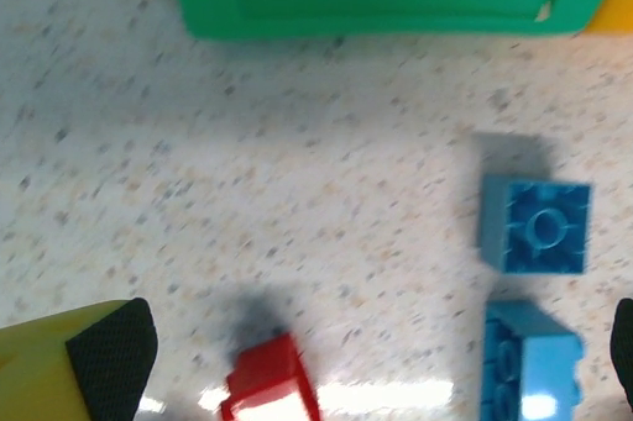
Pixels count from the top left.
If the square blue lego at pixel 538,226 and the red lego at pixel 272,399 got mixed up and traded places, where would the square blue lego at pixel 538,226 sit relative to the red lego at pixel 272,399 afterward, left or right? left
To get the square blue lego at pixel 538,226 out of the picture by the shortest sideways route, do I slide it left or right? right
